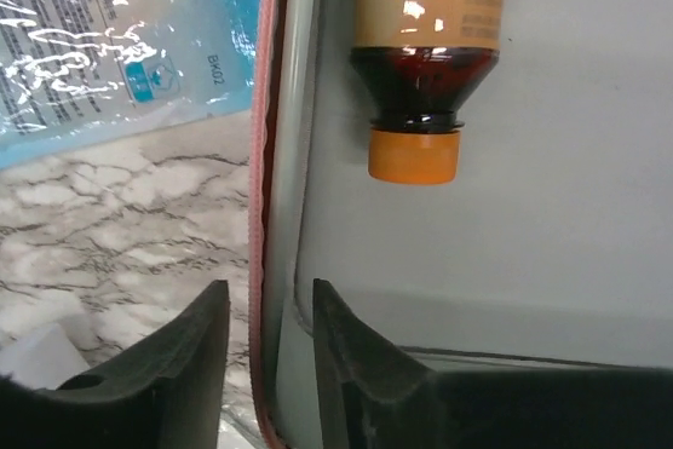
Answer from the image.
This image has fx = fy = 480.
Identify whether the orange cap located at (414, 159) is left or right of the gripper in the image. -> Right for the orange cap located at (414, 159).
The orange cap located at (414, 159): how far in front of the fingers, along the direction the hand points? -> 2.8 centimetres along the approach axis.
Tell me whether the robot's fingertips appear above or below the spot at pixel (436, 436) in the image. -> The robot's fingertips appear above the spot at pixel (436, 436) in the image.
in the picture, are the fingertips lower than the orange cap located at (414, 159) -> Yes.
